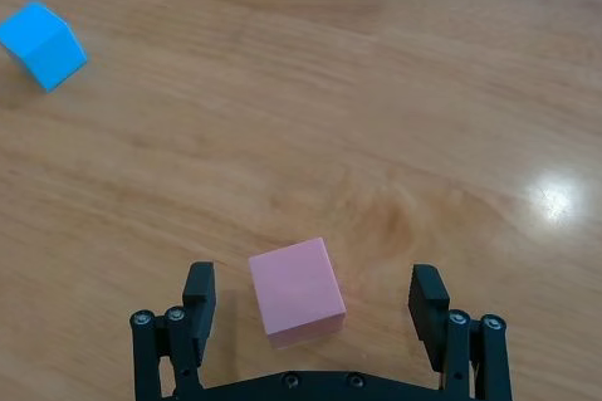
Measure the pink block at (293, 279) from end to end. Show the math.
Real span ≈ 3.7 cm
Edges: (284, 247), (310, 338)
Span in the image = √((310 − 284)² + (338 − 247)²) = 95 px
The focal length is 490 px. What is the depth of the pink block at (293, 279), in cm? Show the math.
Depth = focal length × real span ÷ span in the image = 490 × 3.7 ÷ 95 = 19.1 cm
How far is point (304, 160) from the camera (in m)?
0.245
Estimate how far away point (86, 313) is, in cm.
21.3
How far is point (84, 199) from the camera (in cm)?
24.2
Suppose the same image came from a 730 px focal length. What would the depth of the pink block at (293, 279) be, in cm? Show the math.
Depth = focal length × real span ÷ span in the image = 730 × 3.7 ÷ 95 = 28.4 cm
